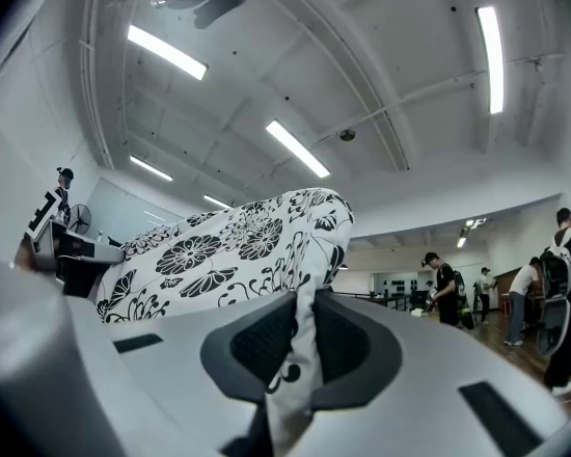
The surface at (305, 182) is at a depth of 318.2 centimeters.
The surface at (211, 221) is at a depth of 21.4 centimeters.
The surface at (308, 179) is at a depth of 314.5 centimeters.
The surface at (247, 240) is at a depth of 17.1 centimeters.
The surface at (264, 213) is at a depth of 18.5 centimeters.
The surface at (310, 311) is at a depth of 9.6 centimeters.
